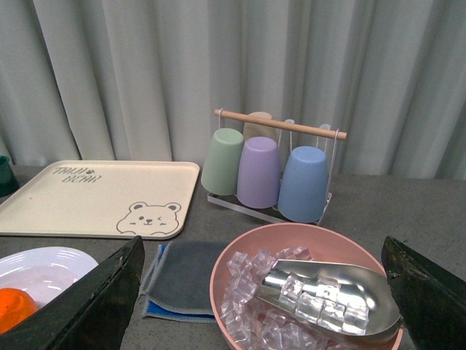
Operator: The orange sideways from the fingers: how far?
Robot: 26.5 centimeters left
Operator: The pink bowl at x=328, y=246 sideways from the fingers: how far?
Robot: 11.7 centimeters right
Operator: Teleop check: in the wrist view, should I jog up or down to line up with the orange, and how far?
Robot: 23.4 centimeters down
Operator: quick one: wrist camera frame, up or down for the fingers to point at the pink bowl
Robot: Down
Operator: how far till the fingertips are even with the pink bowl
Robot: Around 21.2 centimeters
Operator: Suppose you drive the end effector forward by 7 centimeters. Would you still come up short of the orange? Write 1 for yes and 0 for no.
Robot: 1
